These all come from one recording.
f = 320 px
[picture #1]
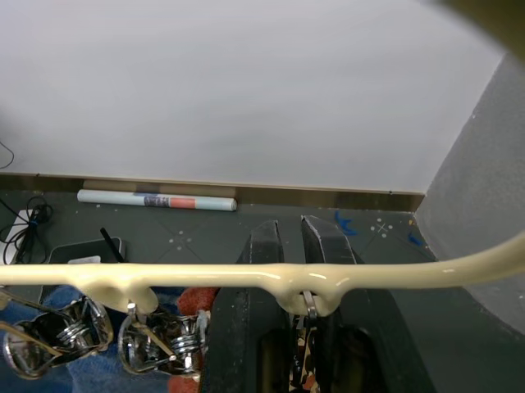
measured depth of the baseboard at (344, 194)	101.0 centimetres.
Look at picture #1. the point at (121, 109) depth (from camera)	83.0 centimetres.
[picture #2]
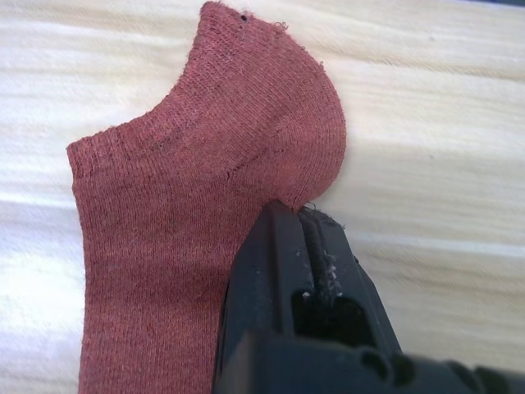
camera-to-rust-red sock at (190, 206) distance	9.9 centimetres.
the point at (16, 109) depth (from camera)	11.2 centimetres.
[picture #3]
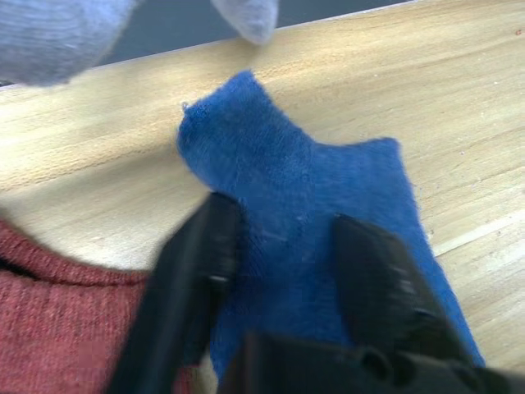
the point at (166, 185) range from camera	12.0 centimetres.
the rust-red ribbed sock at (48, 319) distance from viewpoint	9.2 centimetres.
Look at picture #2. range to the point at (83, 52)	11.4 centimetres.
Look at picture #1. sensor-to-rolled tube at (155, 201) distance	102.6 centimetres.
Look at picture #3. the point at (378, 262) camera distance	7.3 centimetres.
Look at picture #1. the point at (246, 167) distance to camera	96.6 centimetres.
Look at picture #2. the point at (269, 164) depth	10.1 centimetres.
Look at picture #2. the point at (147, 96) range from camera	11.4 centimetres.
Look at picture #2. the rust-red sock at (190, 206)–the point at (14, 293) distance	6.3 centimetres.
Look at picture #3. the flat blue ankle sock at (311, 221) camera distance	10.0 centimetres.
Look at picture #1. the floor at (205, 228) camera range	98.1 centimetres.
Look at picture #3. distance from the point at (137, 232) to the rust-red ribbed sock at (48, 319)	3.5 centimetres.
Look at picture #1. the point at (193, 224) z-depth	99.0 centimetres.
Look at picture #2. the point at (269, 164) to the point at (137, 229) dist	4.4 centimetres.
